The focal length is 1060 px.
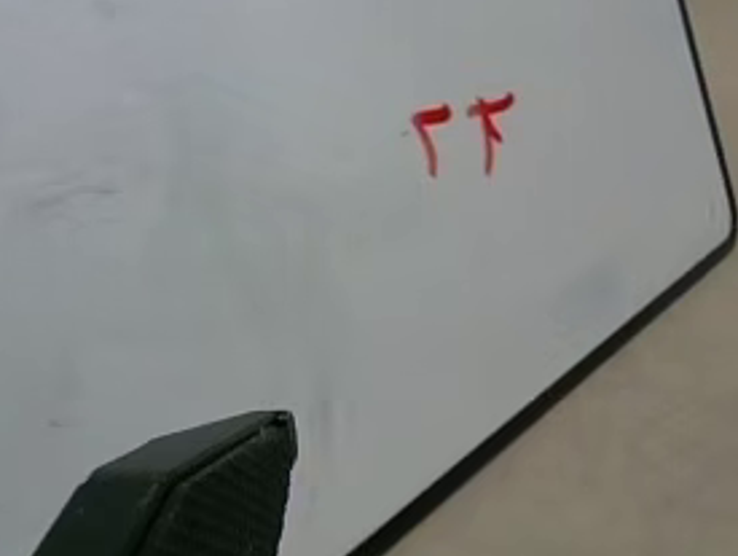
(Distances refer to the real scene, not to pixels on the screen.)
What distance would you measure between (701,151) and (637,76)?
3.9 cm

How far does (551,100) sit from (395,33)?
0.179ft

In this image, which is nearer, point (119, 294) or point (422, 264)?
point (119, 294)

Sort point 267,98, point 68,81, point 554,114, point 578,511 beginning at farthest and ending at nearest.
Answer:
point 554,114, point 578,511, point 267,98, point 68,81

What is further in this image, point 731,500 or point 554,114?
point 554,114

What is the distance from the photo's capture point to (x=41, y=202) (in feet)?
0.528

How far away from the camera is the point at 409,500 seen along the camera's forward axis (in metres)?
0.209

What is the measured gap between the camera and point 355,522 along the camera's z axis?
0.649 feet

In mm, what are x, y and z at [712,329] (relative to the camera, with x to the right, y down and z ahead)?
(94, 14, 281)

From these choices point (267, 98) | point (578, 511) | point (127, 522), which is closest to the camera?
point (127, 522)

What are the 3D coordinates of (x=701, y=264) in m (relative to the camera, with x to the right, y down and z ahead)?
(0.099, -0.004, 0.306)

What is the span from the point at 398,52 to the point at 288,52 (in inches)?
1.19

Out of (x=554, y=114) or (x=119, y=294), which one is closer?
(x=119, y=294)

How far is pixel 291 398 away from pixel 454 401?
0.045 m

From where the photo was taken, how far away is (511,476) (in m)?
0.226

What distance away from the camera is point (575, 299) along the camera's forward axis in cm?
25.8

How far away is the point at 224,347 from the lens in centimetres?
18.1

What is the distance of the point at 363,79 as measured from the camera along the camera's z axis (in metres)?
0.212

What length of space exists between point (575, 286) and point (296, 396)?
9.5cm

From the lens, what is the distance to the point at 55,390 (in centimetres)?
15.9

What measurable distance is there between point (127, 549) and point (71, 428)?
91 millimetres

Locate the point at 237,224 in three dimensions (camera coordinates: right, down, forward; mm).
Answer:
(-22, -9, 185)

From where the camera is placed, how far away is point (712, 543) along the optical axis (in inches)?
8.06
